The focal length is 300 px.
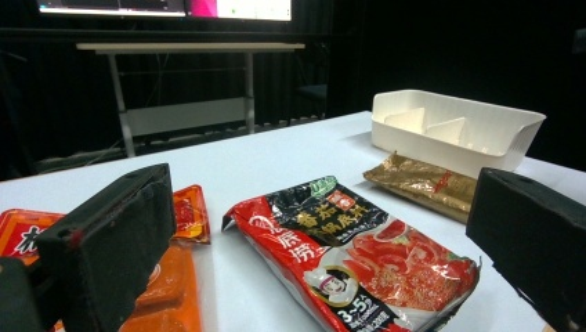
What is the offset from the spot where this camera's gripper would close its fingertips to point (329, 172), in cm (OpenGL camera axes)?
(4.5, -0.1, -34.3)

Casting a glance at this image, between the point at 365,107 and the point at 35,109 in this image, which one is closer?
the point at 365,107

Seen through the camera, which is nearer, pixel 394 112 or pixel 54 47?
pixel 394 112

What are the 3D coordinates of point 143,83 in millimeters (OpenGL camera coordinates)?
(-935, 515, -1858)

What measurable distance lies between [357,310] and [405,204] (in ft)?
0.71

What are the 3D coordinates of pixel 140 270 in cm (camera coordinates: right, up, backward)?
(-3.5, -2.4, -6.8)

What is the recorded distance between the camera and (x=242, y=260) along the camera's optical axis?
0.28 m

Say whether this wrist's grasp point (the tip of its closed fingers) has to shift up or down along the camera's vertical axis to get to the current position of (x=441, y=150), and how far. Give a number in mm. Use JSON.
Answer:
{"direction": "up", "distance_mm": 32}

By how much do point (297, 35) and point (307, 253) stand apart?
131.5 cm

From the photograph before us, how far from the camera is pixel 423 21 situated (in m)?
1.11

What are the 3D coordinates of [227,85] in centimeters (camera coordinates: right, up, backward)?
(-48.0, 59.3, -218.5)

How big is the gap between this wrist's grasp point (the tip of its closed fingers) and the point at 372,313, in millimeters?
125

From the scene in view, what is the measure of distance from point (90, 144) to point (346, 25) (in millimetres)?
1754

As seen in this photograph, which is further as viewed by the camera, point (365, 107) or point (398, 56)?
point (365, 107)

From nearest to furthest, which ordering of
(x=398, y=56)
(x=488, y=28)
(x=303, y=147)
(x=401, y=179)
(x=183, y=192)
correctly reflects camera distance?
(x=183, y=192), (x=401, y=179), (x=303, y=147), (x=488, y=28), (x=398, y=56)

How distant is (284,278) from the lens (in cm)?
23.8

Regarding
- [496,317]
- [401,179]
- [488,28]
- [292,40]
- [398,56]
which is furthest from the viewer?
[292,40]

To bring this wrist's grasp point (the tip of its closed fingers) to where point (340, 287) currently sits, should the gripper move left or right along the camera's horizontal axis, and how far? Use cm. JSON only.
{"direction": "right", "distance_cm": 2.4}

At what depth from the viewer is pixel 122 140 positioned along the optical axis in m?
2.04

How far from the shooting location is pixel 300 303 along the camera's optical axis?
8.81 inches

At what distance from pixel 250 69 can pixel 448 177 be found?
1.67 metres

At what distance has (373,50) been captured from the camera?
1.41 meters

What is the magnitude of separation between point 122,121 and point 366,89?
4.170 ft

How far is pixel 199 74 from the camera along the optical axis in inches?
79.98

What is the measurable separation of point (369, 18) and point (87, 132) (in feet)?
5.98

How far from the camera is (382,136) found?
530 mm

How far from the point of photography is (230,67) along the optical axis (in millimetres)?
2147
